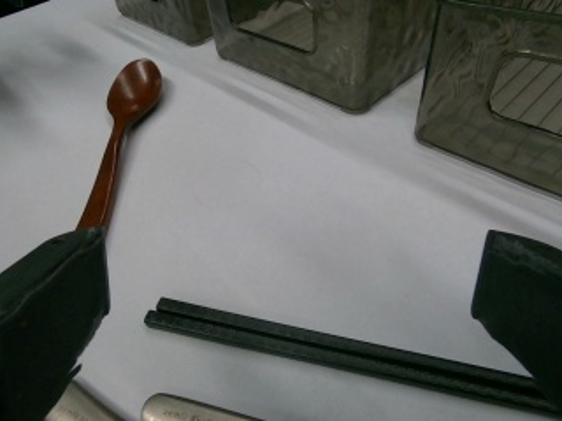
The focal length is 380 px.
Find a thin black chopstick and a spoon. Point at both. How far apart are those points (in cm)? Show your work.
Thin black chopstick: pixel (461, 379), depth ≈ 13.0 cm
Spoon: pixel (134, 97), depth ≈ 26.9 cm
Difference across the image ≈ 20.7 cm
Depth difference = 26.9 − 13.0 = 13.9 cm
Total distance = √(difference across the image² + depth difference²) = √(20.7² + 13.9²) = 24.9 cm
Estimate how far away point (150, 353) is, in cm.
15.5
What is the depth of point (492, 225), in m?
0.170
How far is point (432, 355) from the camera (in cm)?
13.8
